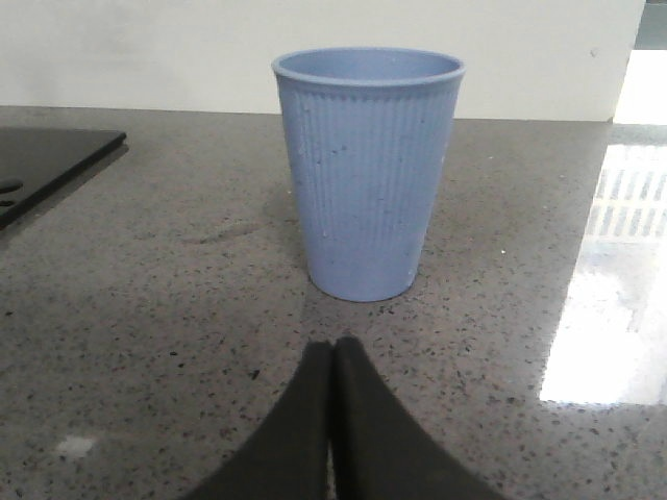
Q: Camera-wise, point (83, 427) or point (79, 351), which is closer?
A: point (83, 427)
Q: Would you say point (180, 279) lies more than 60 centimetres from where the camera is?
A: nope
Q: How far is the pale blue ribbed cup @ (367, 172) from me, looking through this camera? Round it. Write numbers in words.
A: twenty-one centimetres
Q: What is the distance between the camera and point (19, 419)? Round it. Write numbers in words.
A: nineteen centimetres
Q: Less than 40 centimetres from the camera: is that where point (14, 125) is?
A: nope
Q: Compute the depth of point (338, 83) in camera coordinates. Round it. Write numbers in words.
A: nineteen centimetres
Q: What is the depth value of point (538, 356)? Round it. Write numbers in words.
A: twenty-two centimetres
